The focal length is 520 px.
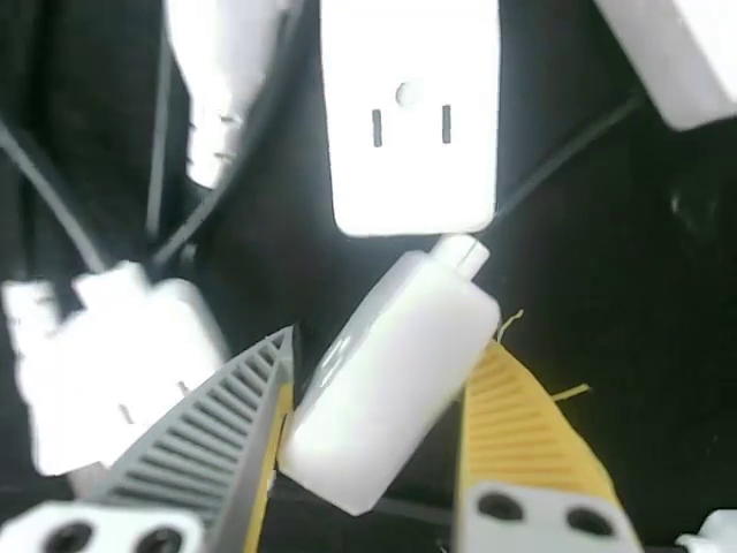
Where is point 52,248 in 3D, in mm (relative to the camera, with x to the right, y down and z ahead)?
(-68, -5, 118)

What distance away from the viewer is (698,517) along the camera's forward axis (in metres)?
0.15

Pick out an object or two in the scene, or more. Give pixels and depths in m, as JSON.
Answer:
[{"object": "white outlet socket", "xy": [409, 115], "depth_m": 0.093}]

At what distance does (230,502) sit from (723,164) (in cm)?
12.5

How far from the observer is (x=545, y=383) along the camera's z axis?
0.450 ft

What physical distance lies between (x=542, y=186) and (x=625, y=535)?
0.07 m

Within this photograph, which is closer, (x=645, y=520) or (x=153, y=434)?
(x=153, y=434)

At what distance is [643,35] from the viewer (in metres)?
0.10

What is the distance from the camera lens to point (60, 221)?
11.6cm

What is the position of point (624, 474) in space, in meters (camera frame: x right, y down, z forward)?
(0.076, 0.058, 0.148)

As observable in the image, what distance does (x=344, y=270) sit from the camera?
0.12 metres

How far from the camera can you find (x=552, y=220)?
12.2 cm

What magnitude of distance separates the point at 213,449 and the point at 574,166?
9.5cm

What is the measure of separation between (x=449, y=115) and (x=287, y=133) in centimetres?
3.8

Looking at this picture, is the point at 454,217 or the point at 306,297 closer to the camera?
the point at 454,217

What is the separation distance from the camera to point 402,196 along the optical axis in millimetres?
98

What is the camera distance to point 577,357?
0.14 meters

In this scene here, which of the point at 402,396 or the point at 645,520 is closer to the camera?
the point at 402,396
